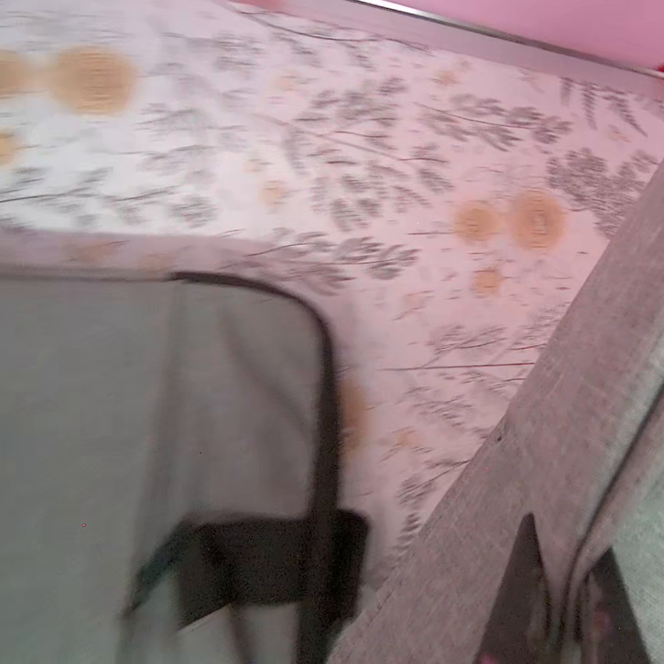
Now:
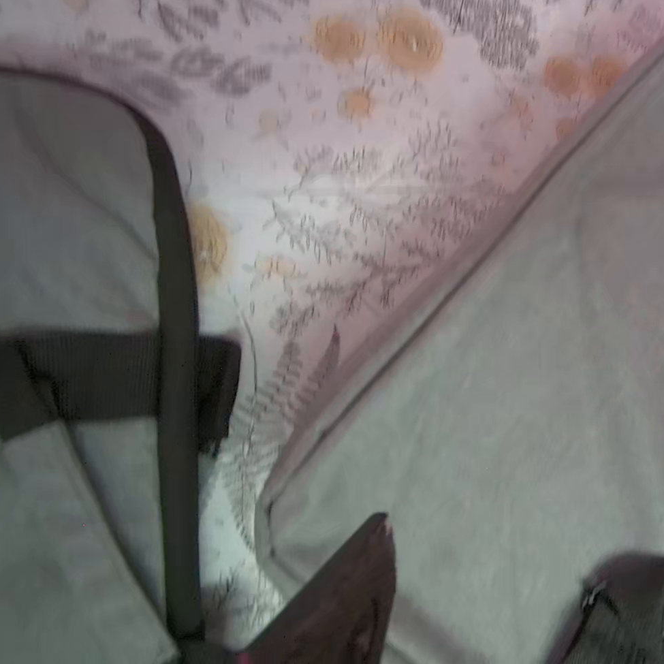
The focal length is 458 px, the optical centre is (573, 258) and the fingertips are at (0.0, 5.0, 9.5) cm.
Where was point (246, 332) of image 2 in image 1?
[374, 506]
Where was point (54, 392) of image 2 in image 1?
[229, 575]
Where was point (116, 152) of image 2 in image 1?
[287, 339]
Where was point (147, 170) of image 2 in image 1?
[310, 354]
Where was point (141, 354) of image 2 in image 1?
[294, 538]
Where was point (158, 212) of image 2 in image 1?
[318, 398]
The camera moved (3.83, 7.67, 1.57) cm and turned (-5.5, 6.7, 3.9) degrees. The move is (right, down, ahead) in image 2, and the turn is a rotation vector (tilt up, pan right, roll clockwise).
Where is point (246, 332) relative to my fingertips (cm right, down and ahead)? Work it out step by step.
In image 1: (374, 506)
Lens distortion: small, but non-square pixels can throw off triangulation
Estimated depth ≈ 23.5 cm
Right of the camera ≈ -16.8 cm
Down from the camera ≈ 3.6 cm
From the fingertips = (right, down, depth) - fingertips = (-16.8, 3.6, 23.5) - (0.0, 5.0, 9.5) = (-16.8, -1.4, 14.0) cm
Is that point where the fingertips would close? no
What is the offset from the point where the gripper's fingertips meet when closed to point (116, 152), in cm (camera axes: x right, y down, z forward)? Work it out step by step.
In image 1: (287, 339)
Lens distortion: small
Corrected for the turn = (287, 339) rotated by (5.5, -6.7, -3.9) degrees = (217, 322)
Disparity in y = 322 - 152 = 170 px
Pixels from centre = 322 - 258 = 64 px
Depth = (focal length * move down - pixels from centre * move ahead) / disparity = (458 * 7.67 - 64 * 1.57) / 170 = (3512.86 - 100.48) / 170 = 3412.38 / 170 = 20.1 cm
Right of the camera ≈ -20.1 cm
Down from the camera ≈ -4.4 cm
From the fingertips = (right, down, depth) - fingertips = (-20.1, -4.4, 20.1) - (0.0, 5.0, 9.5) = (-20.1, -9.4, 10.6) cm
Is that point where the fingertips would close? no
